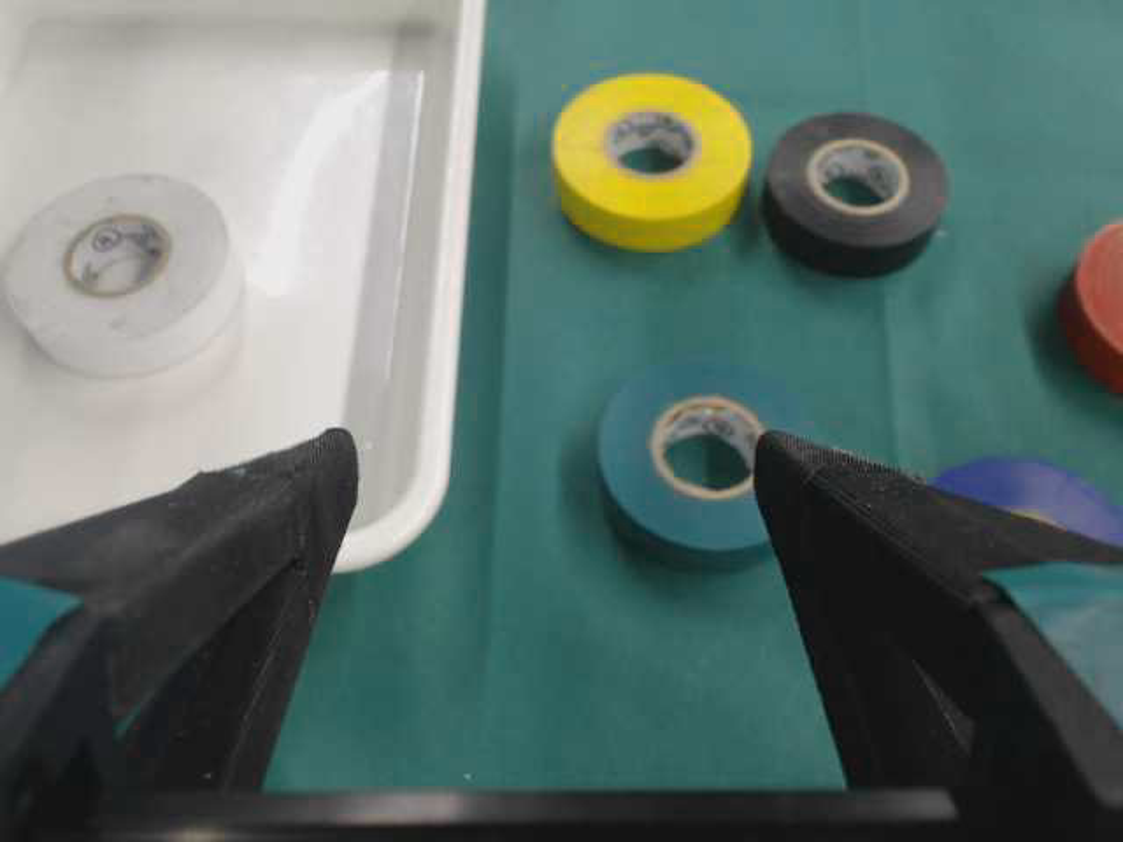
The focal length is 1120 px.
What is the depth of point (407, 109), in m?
0.453
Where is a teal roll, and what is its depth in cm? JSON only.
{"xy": [695, 525], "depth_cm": 33.5}
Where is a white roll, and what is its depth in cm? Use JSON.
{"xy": [123, 276], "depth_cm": 40.0}
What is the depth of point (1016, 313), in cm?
40.0
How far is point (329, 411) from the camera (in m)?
0.377
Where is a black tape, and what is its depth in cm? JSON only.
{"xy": [851, 237], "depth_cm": 39.6}
